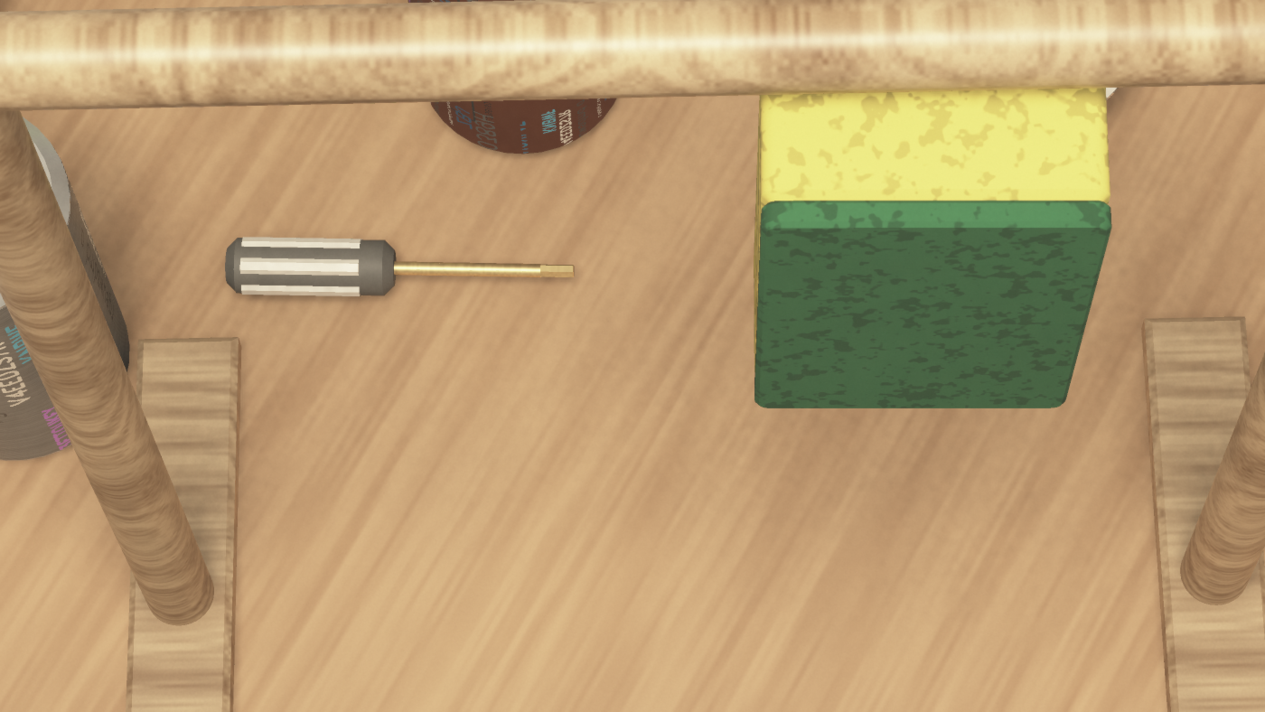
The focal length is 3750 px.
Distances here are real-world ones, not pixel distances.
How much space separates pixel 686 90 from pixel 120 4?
1.510 feet

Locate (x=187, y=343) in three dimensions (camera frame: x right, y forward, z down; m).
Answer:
(-0.132, 1.117, -0.004)

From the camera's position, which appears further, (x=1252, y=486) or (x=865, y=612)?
(x=865, y=612)

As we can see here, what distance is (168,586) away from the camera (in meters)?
1.051

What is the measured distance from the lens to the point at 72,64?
74.2cm

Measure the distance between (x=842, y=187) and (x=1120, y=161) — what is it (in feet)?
1.341

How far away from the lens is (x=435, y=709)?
1.088 metres

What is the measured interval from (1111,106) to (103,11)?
0.476 metres

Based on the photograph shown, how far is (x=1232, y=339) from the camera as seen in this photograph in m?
1.112

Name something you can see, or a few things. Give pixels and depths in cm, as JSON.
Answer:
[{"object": "screwdriver", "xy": [345, 267], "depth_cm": 111.8}]

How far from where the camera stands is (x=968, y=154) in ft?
2.473

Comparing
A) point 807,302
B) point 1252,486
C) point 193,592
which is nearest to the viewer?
point 807,302

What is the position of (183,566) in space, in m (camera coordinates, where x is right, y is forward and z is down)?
(-0.125, 1.044, 0.059)

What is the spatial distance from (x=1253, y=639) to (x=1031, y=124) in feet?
1.185

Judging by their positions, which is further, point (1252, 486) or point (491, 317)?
point (491, 317)

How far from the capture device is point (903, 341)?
0.809m

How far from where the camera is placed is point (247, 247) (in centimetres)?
112.2

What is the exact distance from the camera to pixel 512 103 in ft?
3.638
